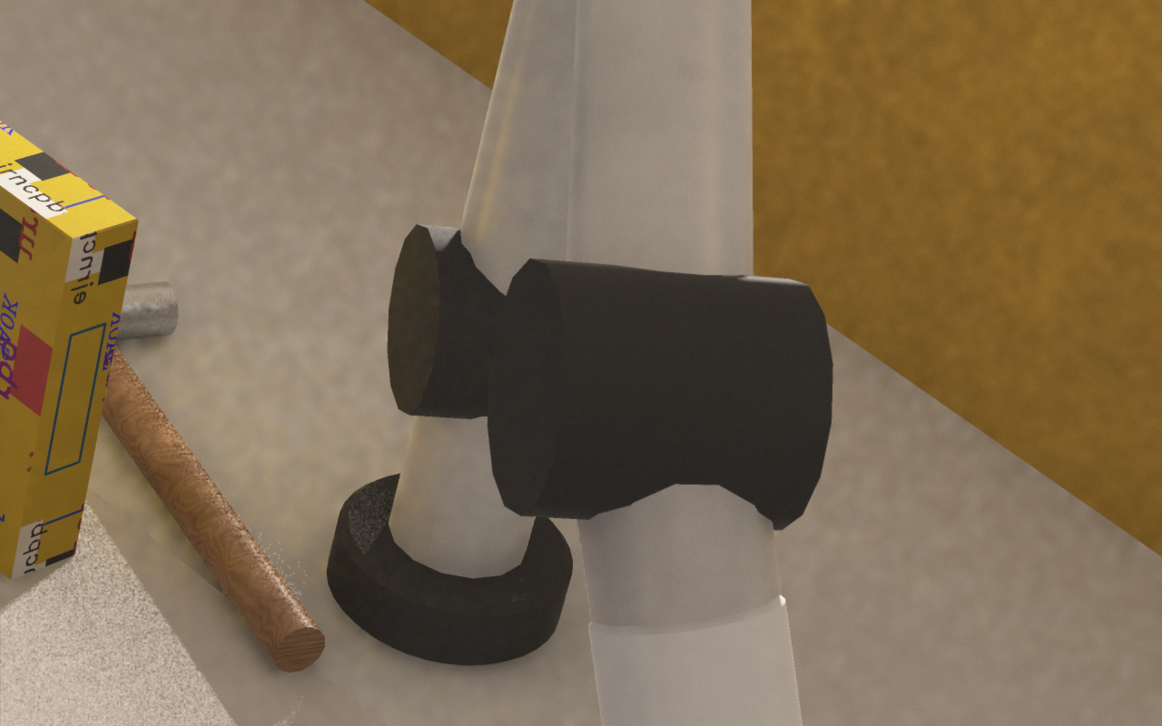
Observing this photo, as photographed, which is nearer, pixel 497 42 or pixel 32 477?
pixel 32 477

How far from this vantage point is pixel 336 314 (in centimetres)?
183.0

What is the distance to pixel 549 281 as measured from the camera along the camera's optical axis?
1.136 m

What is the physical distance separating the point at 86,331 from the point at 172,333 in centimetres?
25.5

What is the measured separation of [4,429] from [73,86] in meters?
0.459

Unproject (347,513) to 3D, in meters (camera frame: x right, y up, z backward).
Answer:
(-0.106, -0.068, -1.620)

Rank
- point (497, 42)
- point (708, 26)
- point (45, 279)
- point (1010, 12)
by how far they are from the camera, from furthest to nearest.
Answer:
point (497, 42) → point (1010, 12) → point (45, 279) → point (708, 26)

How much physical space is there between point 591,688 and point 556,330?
1.667 feet

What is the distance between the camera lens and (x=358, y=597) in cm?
159.7

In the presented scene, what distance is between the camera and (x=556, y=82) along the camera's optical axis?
1472 mm

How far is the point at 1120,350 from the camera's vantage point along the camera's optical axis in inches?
70.97

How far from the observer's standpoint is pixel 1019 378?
185.3cm

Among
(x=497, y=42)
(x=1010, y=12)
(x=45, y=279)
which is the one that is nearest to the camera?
(x=45, y=279)

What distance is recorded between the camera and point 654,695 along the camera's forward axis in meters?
1.148

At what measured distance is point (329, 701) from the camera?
5.102 ft

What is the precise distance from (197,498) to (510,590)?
0.150 metres

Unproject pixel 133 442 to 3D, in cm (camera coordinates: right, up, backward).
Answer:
(-20.8, -3.7, -165.9)

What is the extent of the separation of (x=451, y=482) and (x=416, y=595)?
5.3cm

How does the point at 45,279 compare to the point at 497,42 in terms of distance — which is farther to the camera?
the point at 497,42

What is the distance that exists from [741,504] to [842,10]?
2.530 ft

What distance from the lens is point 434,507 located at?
158.3 cm

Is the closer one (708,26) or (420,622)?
(708,26)

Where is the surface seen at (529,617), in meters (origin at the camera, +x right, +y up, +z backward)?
(-0.023, -0.114, -1.597)
